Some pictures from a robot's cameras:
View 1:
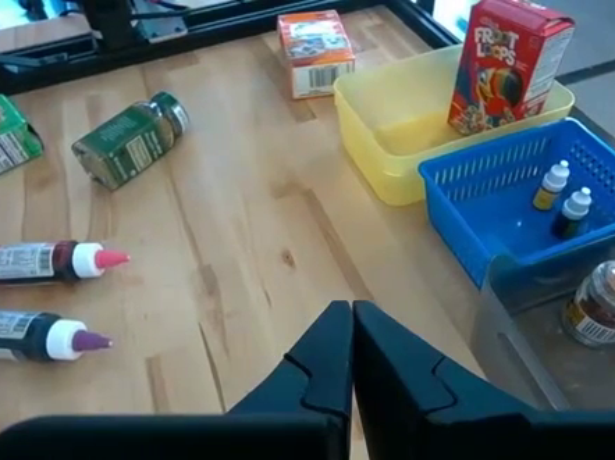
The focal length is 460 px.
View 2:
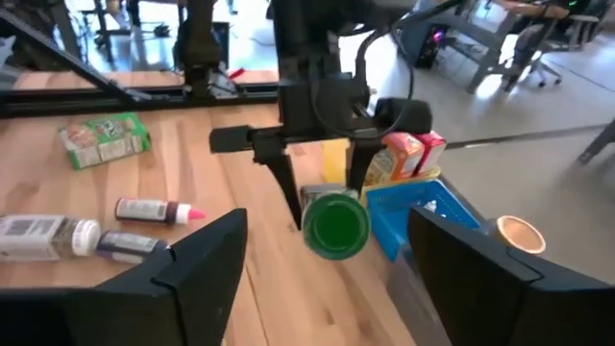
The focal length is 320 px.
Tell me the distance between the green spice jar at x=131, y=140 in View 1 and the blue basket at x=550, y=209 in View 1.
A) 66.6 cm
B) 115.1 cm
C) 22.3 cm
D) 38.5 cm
D
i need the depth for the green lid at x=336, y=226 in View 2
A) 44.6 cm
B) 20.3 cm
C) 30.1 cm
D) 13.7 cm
B
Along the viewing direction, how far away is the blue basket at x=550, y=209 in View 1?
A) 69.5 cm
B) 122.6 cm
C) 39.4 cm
C
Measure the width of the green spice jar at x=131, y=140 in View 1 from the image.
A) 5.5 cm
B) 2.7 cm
A
